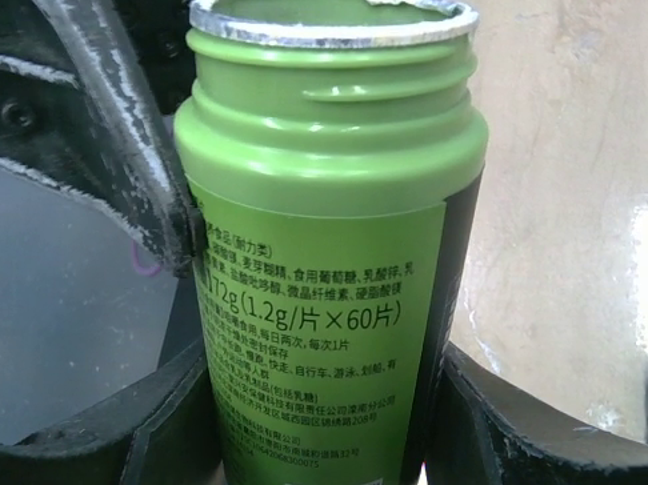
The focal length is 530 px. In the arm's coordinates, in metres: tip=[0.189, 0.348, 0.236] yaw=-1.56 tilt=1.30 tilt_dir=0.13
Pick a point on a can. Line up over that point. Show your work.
Can: at (330, 132)
Going straight down, the gripper lands at: (325, 337)
Error right in the image: about 0.035 m
Error up in the image: about 0.002 m
Image right, in the arm's axes = (cos(yaw), sin(yaw)) = (cos(-1.56), sin(-1.56)) = (0.011, -1.000)
Image up, in the arm's axes = (-sin(yaw), cos(yaw)) = (1.000, 0.011)
Move = error right * image right + error up * image up = 0.035 * (0.011, -1.000) + 0.002 * (1.000, 0.011) = (0.002, -0.035) m
Goal = tip + move = (0.189, 0.348) + (0.002, -0.035) = (0.191, 0.313) m
Distance to move = sqrt(0.002^2 + (-0.035)^2) = 0.035 m
Lined up before the move (within 0.02 m)? 0.035 >= 0.02, so no
